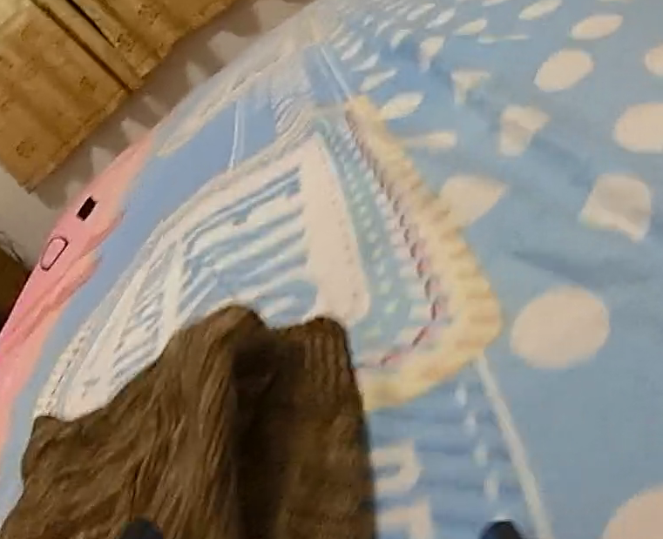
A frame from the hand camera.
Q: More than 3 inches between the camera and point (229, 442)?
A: yes
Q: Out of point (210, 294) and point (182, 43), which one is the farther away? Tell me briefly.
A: Depth comparison of point (210, 294) and point (182, 43): the farther is point (182, 43).
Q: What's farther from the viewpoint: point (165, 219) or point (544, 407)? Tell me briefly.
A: Between point (165, 219) and point (544, 407), the more distant from the lens is point (165, 219).
